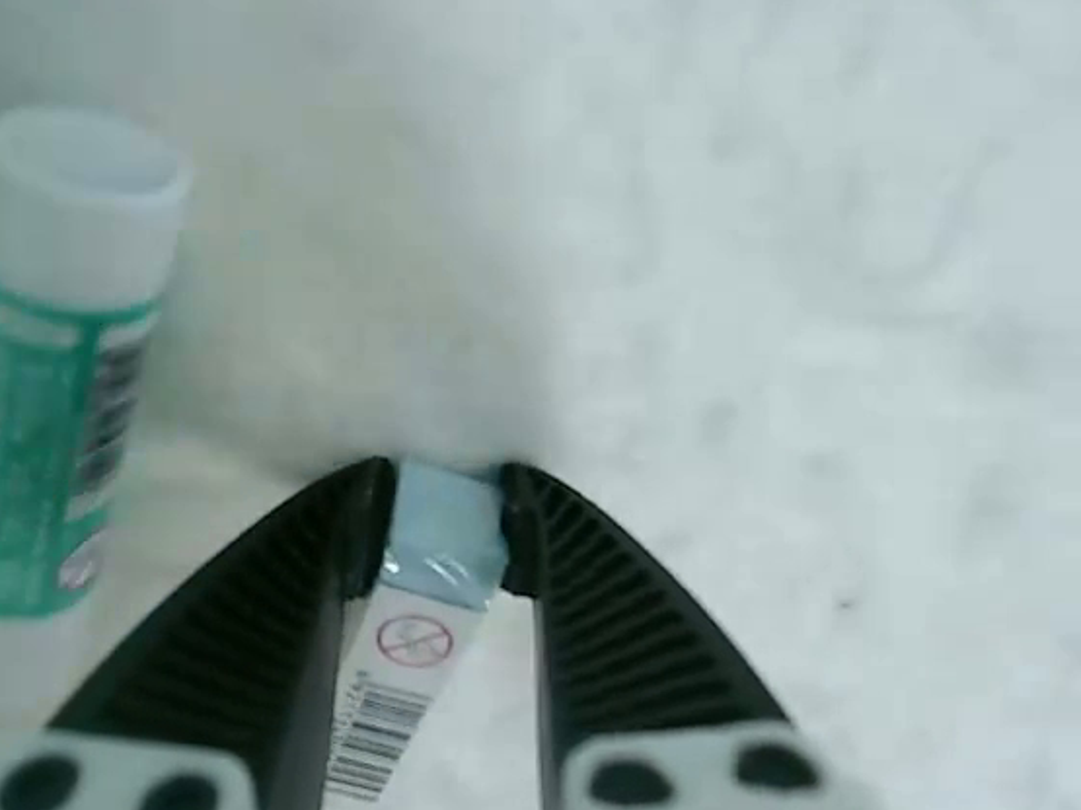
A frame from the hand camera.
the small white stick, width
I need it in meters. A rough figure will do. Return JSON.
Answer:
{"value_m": 0.02}
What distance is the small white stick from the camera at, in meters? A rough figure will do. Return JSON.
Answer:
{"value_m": 0.14}
